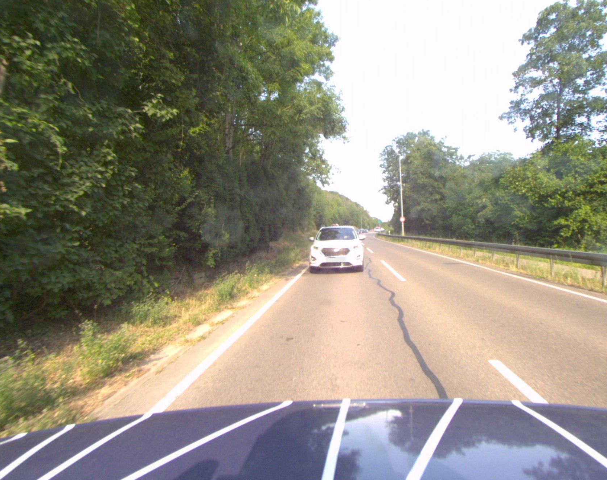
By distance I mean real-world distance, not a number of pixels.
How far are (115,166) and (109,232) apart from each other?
3.43 feet

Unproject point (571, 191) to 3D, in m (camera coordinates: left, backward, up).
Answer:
(-12.30, -13.53, 2.18)

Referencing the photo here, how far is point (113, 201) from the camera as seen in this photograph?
18.4ft

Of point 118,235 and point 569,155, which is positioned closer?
point 118,235

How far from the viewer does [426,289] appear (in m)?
8.55

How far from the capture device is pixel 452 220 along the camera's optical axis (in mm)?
32009

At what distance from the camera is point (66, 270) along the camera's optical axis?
5.09 metres

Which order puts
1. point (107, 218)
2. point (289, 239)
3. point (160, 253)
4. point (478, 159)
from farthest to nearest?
point (478, 159) → point (289, 239) → point (160, 253) → point (107, 218)

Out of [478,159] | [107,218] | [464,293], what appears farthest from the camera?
[478,159]

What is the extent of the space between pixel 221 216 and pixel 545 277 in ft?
29.3

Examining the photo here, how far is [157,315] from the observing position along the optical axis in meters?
6.51

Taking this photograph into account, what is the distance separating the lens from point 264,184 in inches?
583

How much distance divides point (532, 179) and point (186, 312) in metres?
17.9

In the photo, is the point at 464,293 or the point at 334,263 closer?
the point at 464,293

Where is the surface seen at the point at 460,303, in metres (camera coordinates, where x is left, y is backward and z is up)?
(-3.50, -6.90, -1.40)

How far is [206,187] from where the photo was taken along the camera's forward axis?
25.4 ft

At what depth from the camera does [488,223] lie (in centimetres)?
2242

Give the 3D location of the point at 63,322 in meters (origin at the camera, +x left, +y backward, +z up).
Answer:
(3.34, -5.22, -1.17)

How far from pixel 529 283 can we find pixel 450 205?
2605cm

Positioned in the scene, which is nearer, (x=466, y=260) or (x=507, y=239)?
(x=466, y=260)

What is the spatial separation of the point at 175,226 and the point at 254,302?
2506mm

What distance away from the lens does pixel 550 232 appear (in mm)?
15905

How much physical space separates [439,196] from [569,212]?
966 inches
